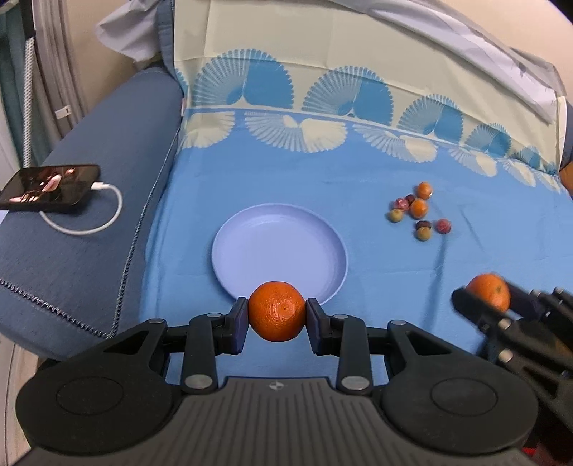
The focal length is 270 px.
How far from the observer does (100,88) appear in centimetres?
71.0

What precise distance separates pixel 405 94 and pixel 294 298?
2.536 ft

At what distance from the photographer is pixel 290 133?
2.110 feet

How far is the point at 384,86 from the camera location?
2.062 feet

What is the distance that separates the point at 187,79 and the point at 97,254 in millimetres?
531

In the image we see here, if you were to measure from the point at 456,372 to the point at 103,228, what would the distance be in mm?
299

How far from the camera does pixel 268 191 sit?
0.511 meters

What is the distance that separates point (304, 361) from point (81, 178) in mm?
359

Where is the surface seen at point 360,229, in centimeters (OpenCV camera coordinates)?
(14.7, -1.6, 46.6)

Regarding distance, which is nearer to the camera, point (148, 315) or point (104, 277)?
point (104, 277)

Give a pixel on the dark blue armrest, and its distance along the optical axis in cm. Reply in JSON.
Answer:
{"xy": [72, 258], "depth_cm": 22.0}

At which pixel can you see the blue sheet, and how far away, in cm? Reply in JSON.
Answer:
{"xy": [375, 172], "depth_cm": 57.6}

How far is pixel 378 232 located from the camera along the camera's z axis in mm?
465

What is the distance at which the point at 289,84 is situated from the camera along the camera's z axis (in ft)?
2.015

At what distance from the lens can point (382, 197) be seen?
1.731 ft

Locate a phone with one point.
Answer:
[50, 191]

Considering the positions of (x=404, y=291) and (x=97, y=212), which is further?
(x=404, y=291)

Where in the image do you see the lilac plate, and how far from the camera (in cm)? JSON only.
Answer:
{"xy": [251, 247], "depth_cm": 41.2}

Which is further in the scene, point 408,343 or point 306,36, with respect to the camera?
point 306,36

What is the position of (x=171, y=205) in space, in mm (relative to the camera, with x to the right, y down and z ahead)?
(-194, -60, 451)

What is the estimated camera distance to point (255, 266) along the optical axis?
0.392 m
